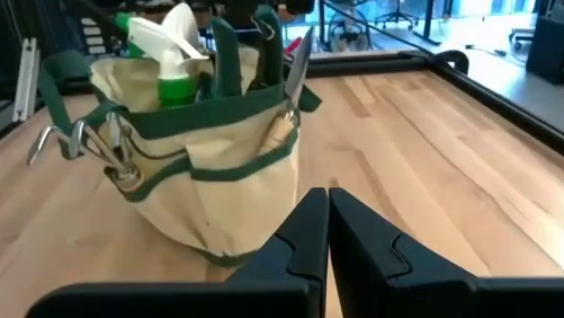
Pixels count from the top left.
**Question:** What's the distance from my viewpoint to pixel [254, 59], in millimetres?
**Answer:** Roughly 241 millimetres.

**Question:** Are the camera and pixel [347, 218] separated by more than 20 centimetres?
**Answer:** no

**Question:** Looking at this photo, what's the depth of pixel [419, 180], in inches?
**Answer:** The depth is 15.4 inches.

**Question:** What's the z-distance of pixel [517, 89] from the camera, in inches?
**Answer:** Its depth is about 115.1 inches.

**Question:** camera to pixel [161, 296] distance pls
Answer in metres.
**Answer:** Maybe 0.035 metres.

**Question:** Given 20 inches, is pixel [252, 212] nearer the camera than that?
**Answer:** yes

